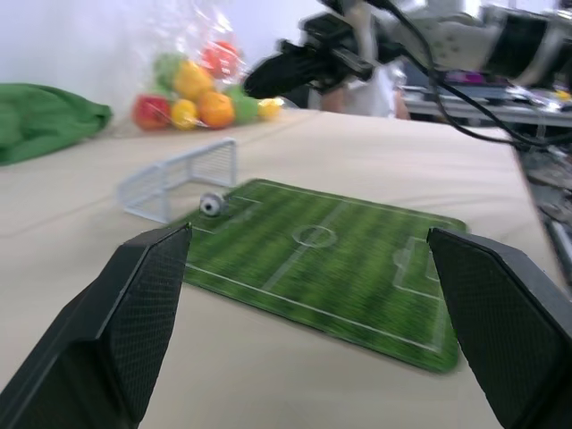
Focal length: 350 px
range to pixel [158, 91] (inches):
25.9
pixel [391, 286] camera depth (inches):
9.3
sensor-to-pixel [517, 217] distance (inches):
13.9
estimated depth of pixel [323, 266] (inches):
10.1
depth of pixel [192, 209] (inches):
13.5
